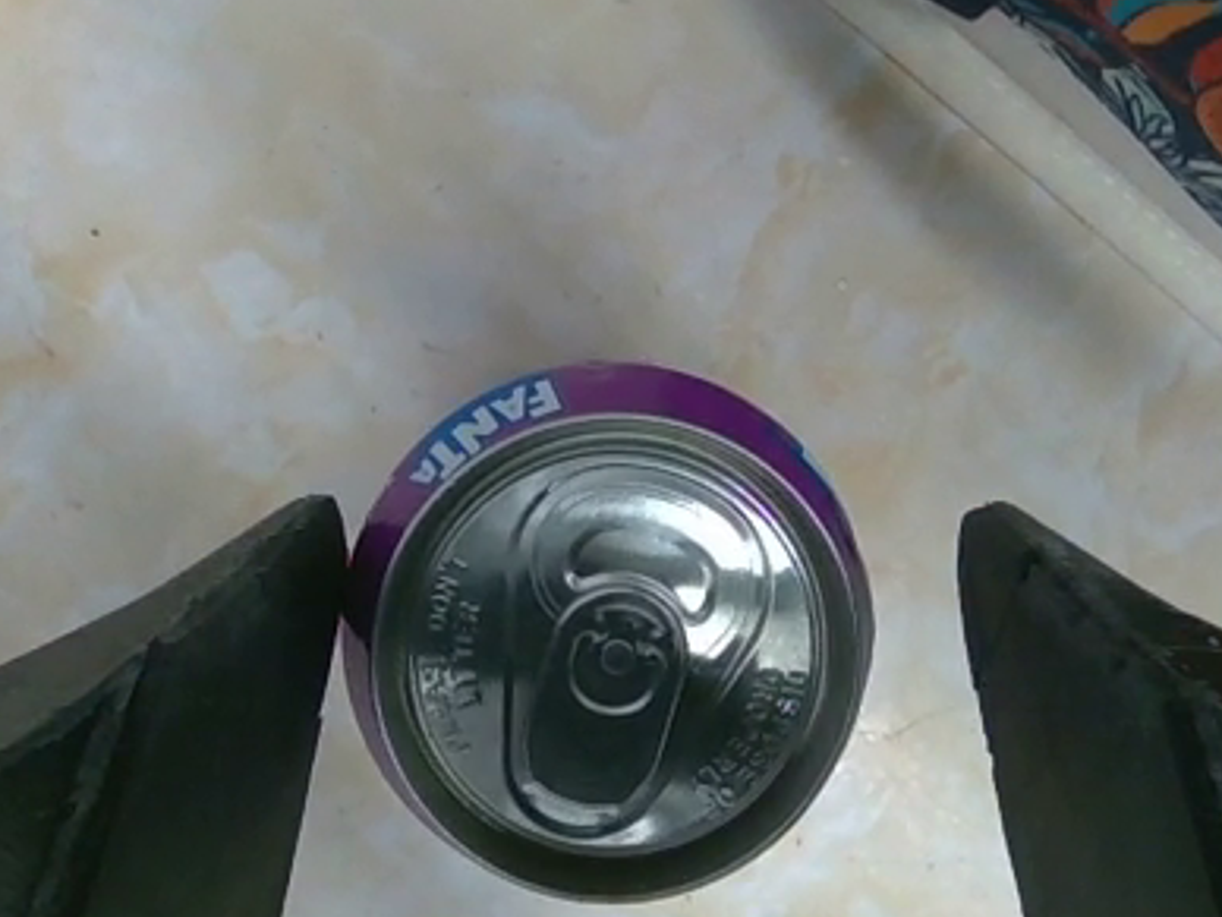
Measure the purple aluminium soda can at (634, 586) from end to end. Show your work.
True size ≈ 5.8 cm
Edges: (468, 853), (749, 404)
Size in the image = √((749 - 468)² + (853 - 404)²) = 530 px
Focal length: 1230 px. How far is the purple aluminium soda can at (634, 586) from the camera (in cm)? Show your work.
Distance = focal length × true size / size in the image = 1230 × 5.8 / 530 = 13.5 cm
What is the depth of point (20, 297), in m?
0.237
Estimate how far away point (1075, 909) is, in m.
0.109
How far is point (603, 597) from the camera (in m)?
0.134
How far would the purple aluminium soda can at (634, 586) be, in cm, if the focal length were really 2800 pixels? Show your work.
Distance = focal length × true size / size in the image = 2800 × 5.8 / 530 = 30.6 cm
